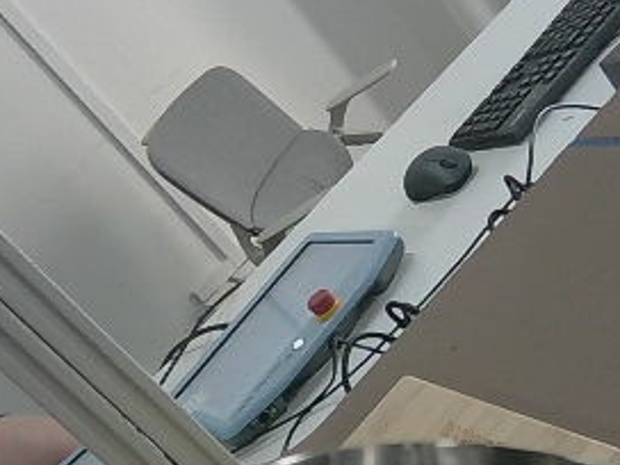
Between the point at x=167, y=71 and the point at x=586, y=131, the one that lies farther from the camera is the point at x=167, y=71.
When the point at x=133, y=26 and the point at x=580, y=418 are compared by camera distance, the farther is the point at x=133, y=26.
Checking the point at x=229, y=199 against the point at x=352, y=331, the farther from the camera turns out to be the point at x=229, y=199.
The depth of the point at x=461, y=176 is 1.23 metres.
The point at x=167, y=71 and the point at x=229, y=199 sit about 0.71 metres from each other.
